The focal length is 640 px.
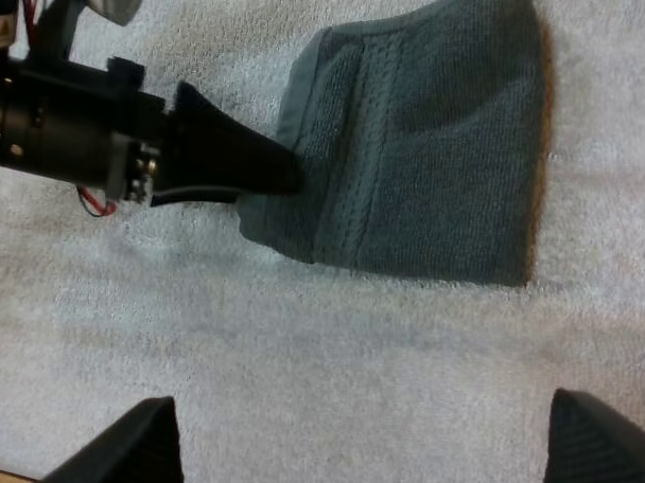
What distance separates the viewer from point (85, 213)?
518mm

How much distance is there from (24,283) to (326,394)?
0.974ft

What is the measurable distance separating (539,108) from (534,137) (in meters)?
0.015

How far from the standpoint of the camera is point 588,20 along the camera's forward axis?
0.343 metres

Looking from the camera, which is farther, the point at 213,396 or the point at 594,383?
the point at 213,396

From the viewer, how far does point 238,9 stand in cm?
47.9

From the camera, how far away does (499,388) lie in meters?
0.333

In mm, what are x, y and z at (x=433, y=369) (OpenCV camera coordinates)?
(61, 70, 352)

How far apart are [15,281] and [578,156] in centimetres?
44.6

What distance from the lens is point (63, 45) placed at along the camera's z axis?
1.055ft

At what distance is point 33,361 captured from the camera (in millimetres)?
513

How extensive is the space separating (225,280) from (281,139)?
0.102 m

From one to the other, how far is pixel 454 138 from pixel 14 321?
1.280 ft

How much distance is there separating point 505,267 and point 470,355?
1.99 inches

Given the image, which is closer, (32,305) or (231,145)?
(231,145)

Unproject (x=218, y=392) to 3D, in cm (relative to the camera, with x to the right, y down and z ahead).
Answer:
(-6.8, 9.9, 42.0)

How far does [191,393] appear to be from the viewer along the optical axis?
1.412 feet

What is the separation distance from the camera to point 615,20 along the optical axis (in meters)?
0.337

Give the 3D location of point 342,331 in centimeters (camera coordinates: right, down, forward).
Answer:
(1.2, 5.4, 38.4)

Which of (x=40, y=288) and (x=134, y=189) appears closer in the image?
(x=134, y=189)

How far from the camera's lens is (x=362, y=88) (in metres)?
0.392
